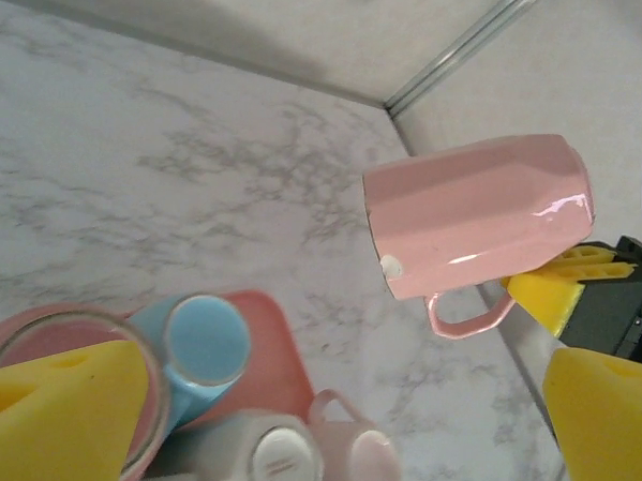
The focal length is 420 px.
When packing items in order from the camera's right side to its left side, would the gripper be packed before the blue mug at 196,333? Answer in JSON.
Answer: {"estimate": "yes"}
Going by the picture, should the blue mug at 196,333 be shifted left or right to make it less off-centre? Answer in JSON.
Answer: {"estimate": "right"}
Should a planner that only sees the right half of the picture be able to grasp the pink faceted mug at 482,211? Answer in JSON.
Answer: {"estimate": "yes"}
